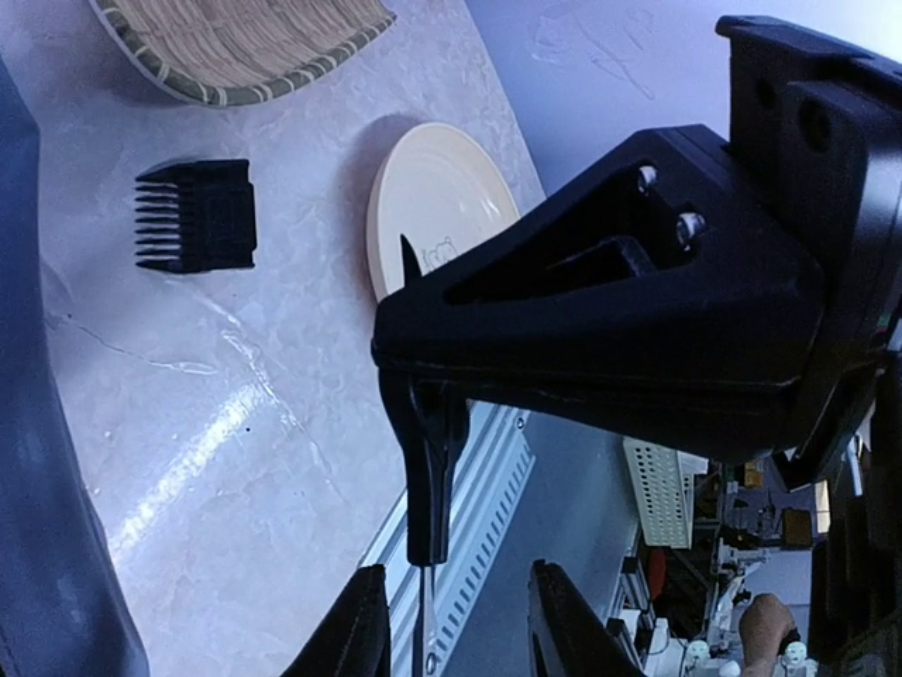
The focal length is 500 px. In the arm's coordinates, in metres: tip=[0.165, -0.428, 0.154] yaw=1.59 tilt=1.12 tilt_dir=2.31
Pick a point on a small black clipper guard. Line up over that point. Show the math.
Small black clipper guard: at (195, 205)
Where the gripper would land: (157, 504)
Error right in the picture ≈ 0.002 m
Error up in the picture ≈ 0.127 m
Picture right, in the arm's axes = (cos(yaw), sin(yaw)) = (cos(1.59), sin(1.59)) = (-0.019, 1.000)
Picture up, in the arm's axes = (-sin(yaw), cos(yaw)) = (-1.000, -0.019)
Move = error right * picture right + error up * picture up = 0.002 * (-0.019, 1.000) + 0.127 * (-1.000, -0.019) = (-0.127, 0.000) m
Target = tip + move = (0.165, -0.428) + (-0.127, 0.000) = (0.038, -0.428) m
Length of the move = sqrt((-0.127)^2 + 0.000^2) = 0.127 m
Already lined up (within 0.02 m)? 0.127 >= 0.02, so no
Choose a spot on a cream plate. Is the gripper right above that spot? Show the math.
Cream plate: at (440, 193)
Where the gripper would land: (157, 504)
Error right in the picture ≈ 0.194 m
Error up in the picture ≈ 0.206 m
Picture right, in the arm's axes = (cos(yaw), sin(yaw)) = (cos(1.59), sin(1.59)) = (-0.019, 1.000)
Picture up, in the arm's axes = (-sin(yaw), cos(yaw)) = (-1.000, -0.019)
Move = error right * picture right + error up * picture up = 0.194 * (-0.019, 1.000) + 0.206 * (-1.000, -0.019) = (-0.210, 0.190) m
Target = tip + move = (0.165, -0.428) + (-0.210, 0.190) = (-0.045, -0.238) m
Length of the move = sqrt((-0.210)^2 + 0.190^2) = 0.283 m
Lined up (within 0.02 m)? 0.283 >= 0.02, so no
